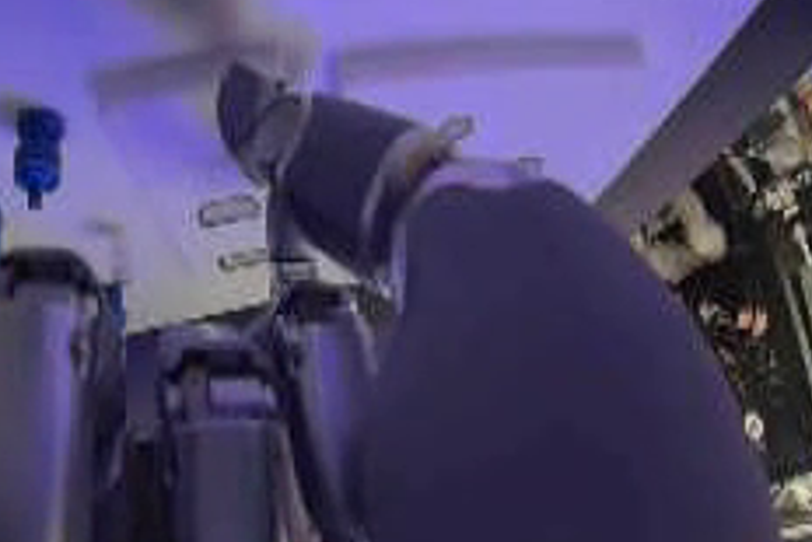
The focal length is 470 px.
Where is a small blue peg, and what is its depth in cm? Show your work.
Pixel: (40, 141)
Edge pixels: (40, 106), (40, 204)
Apparent size = 204 - 106 = 98 px
Real size ≈ 2.2 cm
Distance = focal length × real size / apparent size = 470 × 2.2 / 98 = 10.6 cm
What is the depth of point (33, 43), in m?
0.090
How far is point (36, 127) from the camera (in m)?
0.105
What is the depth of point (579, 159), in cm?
20.9
